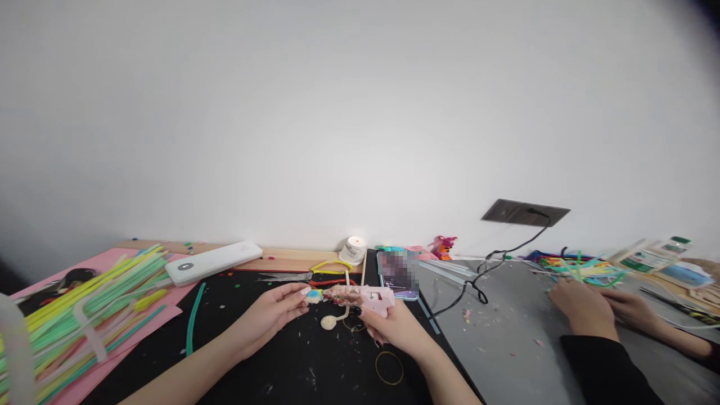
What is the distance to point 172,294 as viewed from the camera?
1.006ft

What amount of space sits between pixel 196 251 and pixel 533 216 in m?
0.899

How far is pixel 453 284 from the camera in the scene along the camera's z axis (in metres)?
0.452

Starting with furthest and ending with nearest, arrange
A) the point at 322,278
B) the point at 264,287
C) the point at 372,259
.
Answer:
the point at 372,259, the point at 322,278, the point at 264,287

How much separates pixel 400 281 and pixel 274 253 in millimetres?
321

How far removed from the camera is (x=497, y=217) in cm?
49.4

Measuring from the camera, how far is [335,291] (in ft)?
0.910

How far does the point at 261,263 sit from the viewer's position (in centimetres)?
40.9

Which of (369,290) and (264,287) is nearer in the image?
(369,290)

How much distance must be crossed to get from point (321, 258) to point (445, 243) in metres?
0.356

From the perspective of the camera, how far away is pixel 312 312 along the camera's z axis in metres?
0.320

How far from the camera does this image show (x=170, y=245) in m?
0.416

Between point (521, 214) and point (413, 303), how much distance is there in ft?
1.439

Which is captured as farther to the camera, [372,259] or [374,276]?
[372,259]

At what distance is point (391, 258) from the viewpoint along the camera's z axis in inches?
19.40

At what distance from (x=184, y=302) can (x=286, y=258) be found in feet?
0.602

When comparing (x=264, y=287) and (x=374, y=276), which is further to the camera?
(x=374, y=276)

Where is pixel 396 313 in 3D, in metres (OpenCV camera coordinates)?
(0.055, 0.222, 0.269)

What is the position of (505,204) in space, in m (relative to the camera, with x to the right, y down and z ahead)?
(0.385, 0.004, 0.469)

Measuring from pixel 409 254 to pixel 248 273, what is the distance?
397 mm

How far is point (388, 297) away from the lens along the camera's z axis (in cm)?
25.9

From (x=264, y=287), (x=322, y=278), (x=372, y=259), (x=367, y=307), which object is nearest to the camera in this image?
(x=367, y=307)

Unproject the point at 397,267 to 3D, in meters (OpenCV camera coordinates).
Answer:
(0.091, 0.210, 0.432)
